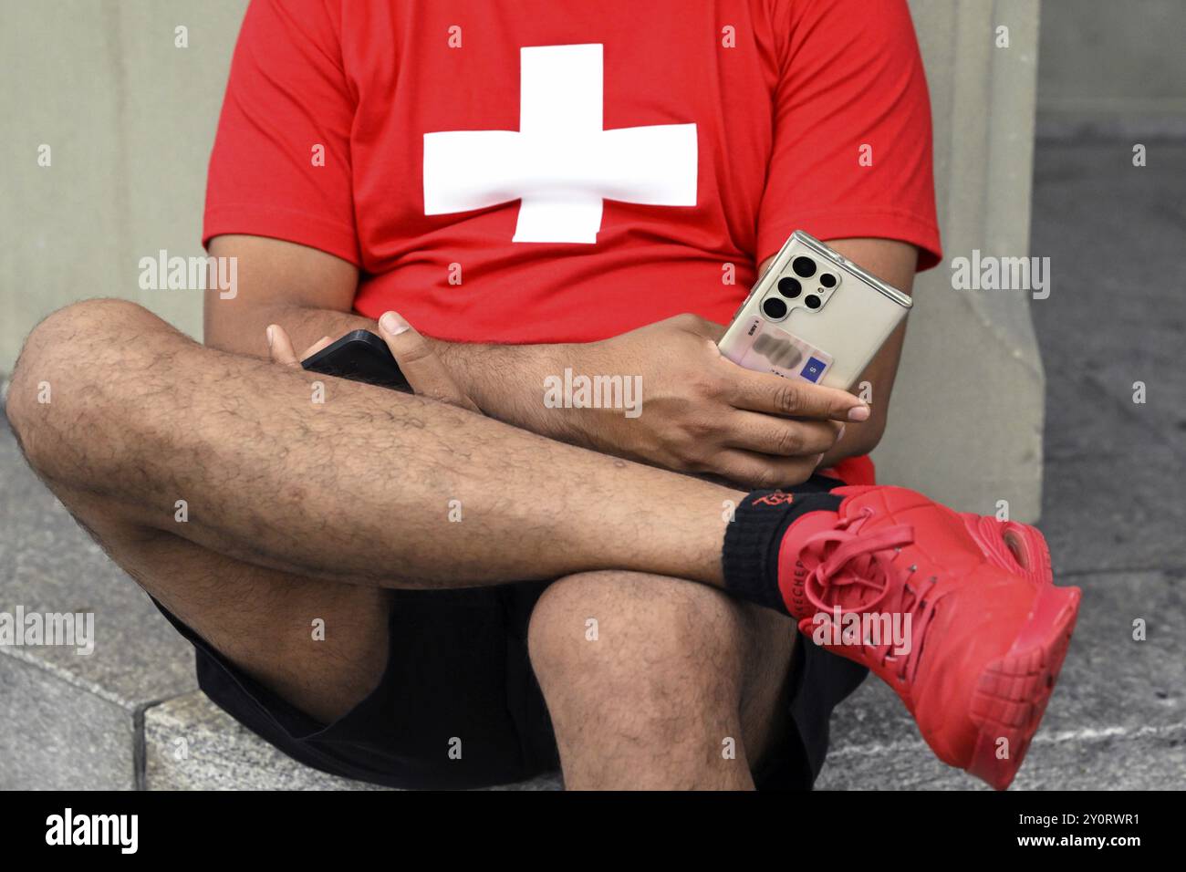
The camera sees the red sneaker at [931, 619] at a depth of 3.8 feet.
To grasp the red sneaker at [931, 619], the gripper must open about 0.3 feet.
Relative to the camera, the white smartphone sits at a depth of 4.4 feet.
